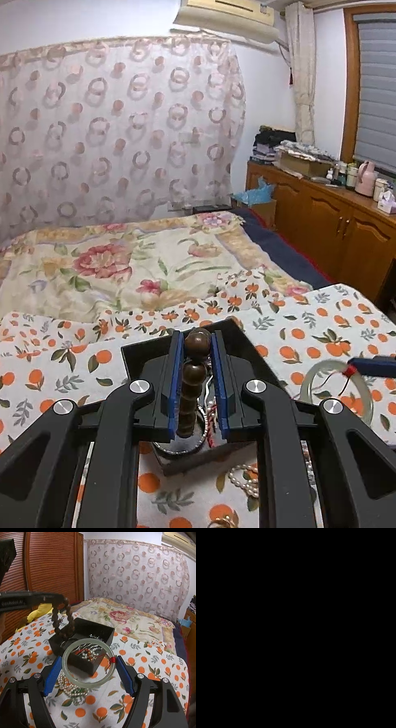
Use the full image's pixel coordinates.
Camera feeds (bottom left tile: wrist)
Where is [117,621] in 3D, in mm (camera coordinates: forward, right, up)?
(961, 207, 90)

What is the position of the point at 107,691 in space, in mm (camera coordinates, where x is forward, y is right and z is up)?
(167, 24, -130)

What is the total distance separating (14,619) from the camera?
586 millimetres

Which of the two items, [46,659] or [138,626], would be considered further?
[138,626]

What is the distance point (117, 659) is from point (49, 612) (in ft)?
2.148

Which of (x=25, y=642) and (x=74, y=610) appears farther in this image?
(x=74, y=610)

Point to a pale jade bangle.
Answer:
(88, 662)

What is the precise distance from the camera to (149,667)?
0.215 m

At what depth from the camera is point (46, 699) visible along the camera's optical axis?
13.2cm

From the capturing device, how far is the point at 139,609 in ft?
6.169

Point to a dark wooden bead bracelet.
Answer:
(63, 618)

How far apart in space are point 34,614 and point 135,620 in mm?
993

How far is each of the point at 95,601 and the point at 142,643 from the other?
1129 mm

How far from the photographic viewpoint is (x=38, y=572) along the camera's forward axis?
62.6 cm

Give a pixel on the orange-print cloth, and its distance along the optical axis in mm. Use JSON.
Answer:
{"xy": [157, 666], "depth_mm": 216}

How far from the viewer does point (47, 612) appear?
1.981 feet

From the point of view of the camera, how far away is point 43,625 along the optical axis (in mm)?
355

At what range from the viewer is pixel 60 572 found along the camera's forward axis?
0.876 metres

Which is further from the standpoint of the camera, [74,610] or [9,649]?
[74,610]

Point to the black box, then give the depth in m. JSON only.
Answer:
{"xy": [105, 636], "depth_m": 0.273}

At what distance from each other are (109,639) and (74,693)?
0.490ft
